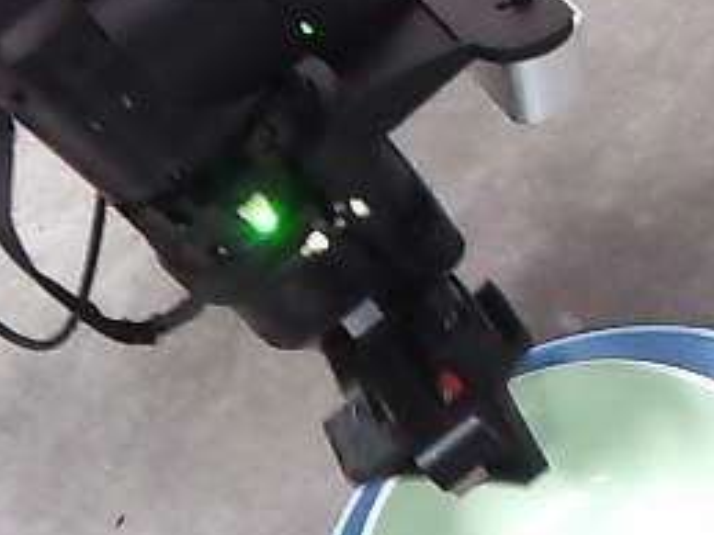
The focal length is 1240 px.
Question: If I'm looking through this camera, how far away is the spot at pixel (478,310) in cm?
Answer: 33.6

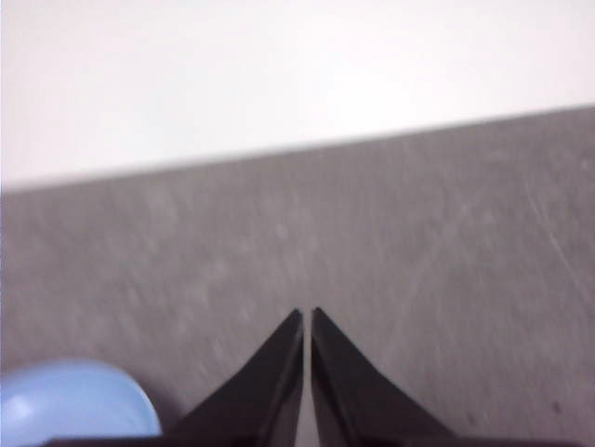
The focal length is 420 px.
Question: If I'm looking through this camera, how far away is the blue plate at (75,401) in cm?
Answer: 30.4

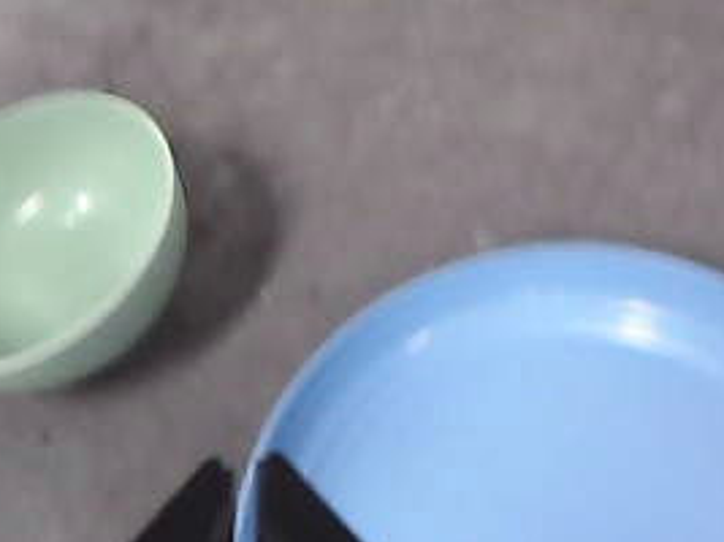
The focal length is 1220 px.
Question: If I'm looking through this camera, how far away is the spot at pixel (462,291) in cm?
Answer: 43.8

